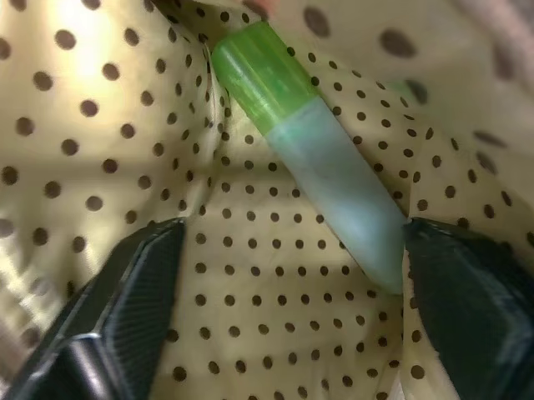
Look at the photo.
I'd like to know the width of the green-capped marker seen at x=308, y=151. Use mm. 23 millimeters
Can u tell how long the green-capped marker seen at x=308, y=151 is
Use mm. 96 millimeters
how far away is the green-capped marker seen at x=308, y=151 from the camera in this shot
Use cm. 11.3 centimeters
